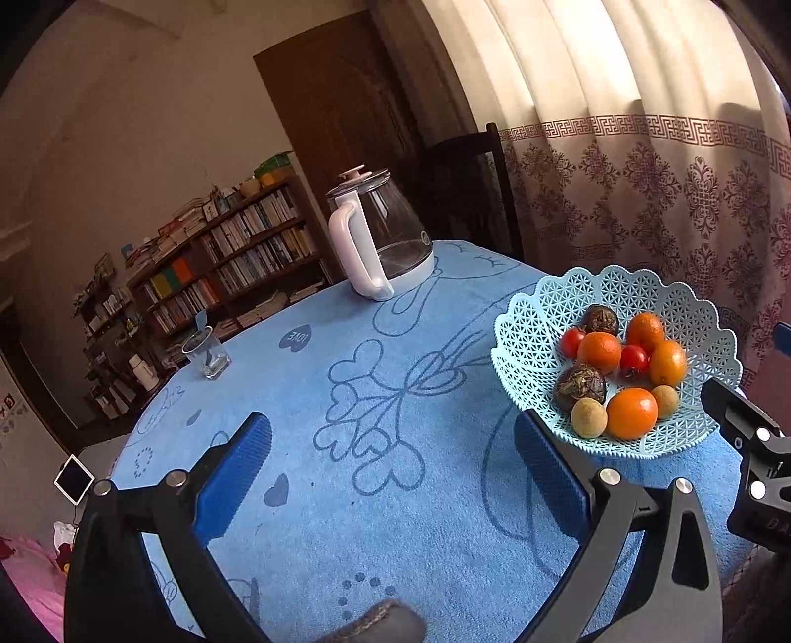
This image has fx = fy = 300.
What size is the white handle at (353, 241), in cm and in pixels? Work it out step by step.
Physical size ≈ 16.1 cm
Edges: (337, 197), (375, 299)
Apparent size = sqrt((375 - 337)^2 + (299 - 197)^2) = 109 px
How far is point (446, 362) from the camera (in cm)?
30.9
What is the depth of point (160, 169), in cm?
153.4
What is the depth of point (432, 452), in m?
0.227
